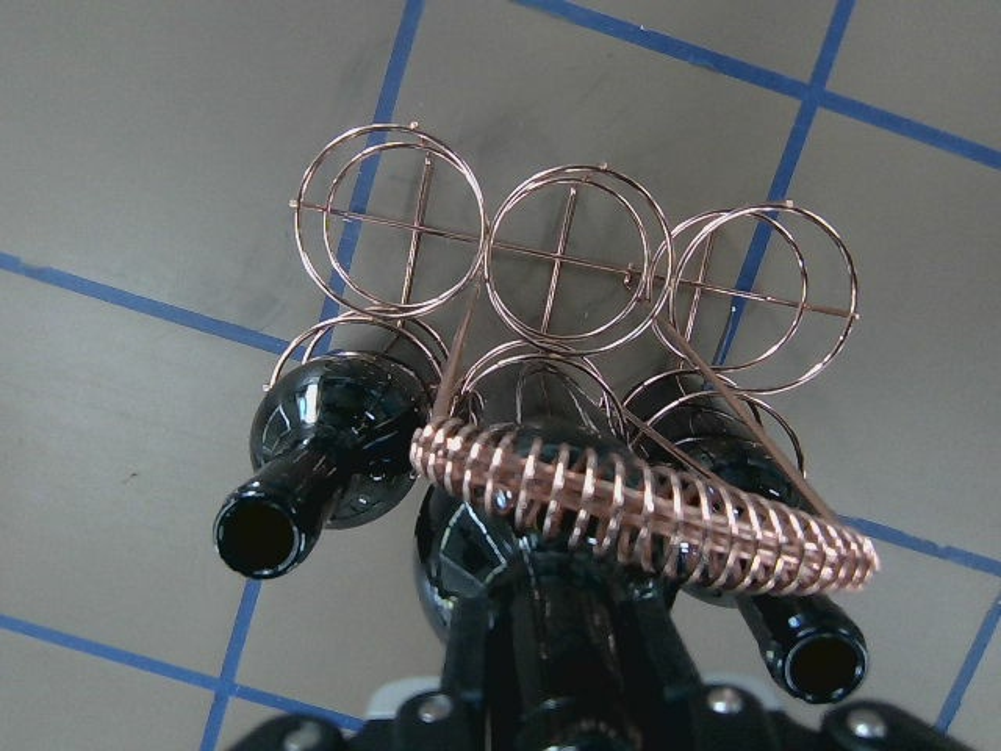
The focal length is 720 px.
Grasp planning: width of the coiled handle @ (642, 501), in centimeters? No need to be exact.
2

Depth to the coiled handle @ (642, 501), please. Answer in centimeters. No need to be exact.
14

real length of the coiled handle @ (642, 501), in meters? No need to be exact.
0.09

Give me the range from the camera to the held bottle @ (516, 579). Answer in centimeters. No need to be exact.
15

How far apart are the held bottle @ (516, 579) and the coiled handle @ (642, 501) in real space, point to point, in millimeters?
32

